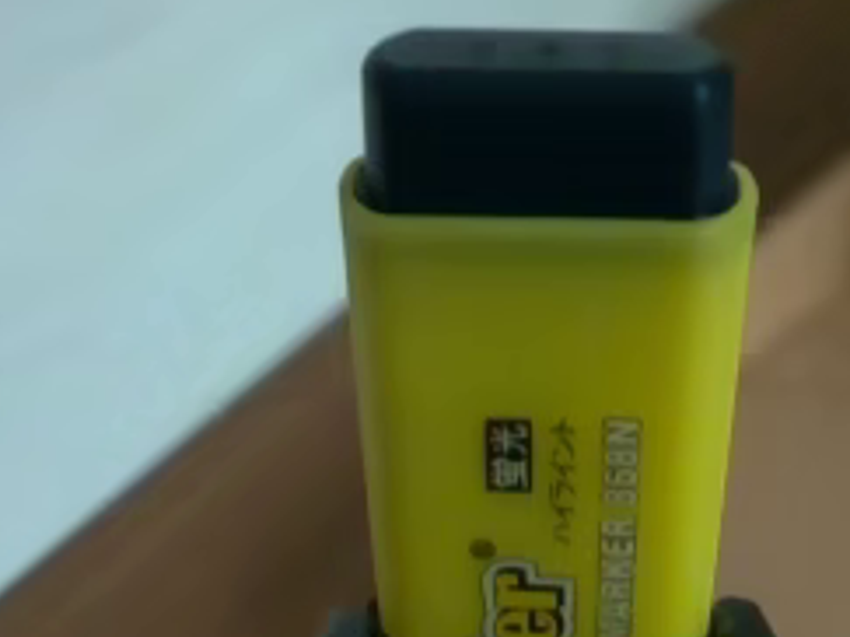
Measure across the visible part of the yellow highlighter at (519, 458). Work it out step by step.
Real span ~ 2.4 cm
Edges: (369, 458), (725, 458)
Span in pixels = 725 - 369 = 356 px
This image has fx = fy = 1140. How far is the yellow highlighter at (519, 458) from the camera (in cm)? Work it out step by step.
Distance = focal length * real span / span in pixels = 1140 * 2.4 / 356 = 7.7 cm
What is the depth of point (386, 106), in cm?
6.8
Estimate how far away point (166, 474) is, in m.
0.46
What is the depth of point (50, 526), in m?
0.44
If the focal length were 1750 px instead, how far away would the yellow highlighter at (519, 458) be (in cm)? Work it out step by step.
Distance = focal length * real span / span in pixels = 1750 * 2.4 / 356 = 11.8 cm
